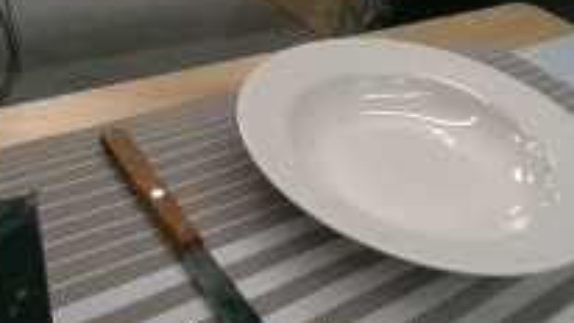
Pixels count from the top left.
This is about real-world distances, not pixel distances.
how far between the spot at column 143, row 246 and the spot at column 104, row 29
Round it. Use a full sentence. The real-world distance between the spot at column 143, row 246 and the spot at column 104, row 29 is approximately 171 centimeters.
What's the camera depth reading for the knife seen at column 221, row 282? Round it. Use a full sentence. The picture puts the knife seen at column 221, row 282 at a depth of 27 centimeters.
How much farther than the spot at column 491, row 279 is the spot at column 299, row 98 from the camera? Round it. Use a full sentence. Taking the spot at column 491, row 279 as the reference, the spot at column 299, row 98 is farther away by 6 centimeters.
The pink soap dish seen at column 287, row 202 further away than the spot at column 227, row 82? This photo doesn't show any pink soap dish.
